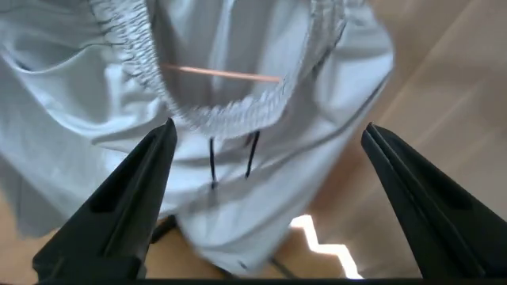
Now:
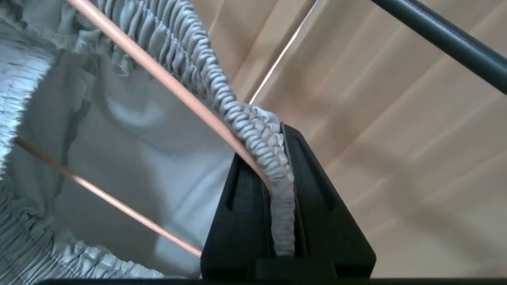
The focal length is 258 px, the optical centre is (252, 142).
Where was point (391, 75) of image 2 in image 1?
out of view
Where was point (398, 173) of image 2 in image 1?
[494, 85]
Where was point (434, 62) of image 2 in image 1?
out of view
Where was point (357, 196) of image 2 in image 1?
[443, 122]
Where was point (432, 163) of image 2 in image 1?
out of view
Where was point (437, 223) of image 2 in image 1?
out of view
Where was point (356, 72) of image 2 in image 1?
out of view
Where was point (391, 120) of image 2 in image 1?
[478, 23]
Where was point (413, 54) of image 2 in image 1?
out of view
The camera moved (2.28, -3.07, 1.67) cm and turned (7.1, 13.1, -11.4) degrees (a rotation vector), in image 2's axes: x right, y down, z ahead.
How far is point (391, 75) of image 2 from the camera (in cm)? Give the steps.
Match in image 1: out of view, so can't triangulate
Depth by eye ≈ 47.9 cm
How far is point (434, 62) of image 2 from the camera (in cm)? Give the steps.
Match in image 1: out of view, so can't triangulate
Depth by eye ≈ 44.2 cm
